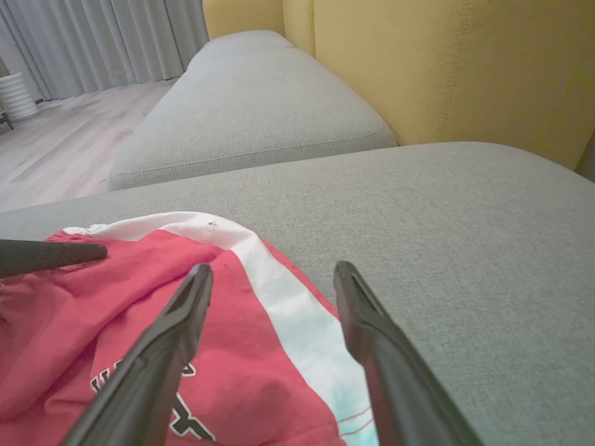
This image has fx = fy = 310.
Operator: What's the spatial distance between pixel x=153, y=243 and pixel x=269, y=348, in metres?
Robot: approx. 0.111 metres
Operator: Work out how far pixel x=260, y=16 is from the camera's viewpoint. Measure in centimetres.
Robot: approx. 239.5 centimetres
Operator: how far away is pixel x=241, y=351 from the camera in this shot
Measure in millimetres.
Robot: approx. 148 millimetres
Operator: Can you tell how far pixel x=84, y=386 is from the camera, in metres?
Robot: approx. 0.136 metres
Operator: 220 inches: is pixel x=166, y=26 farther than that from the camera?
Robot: no
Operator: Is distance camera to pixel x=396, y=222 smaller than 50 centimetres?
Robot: yes
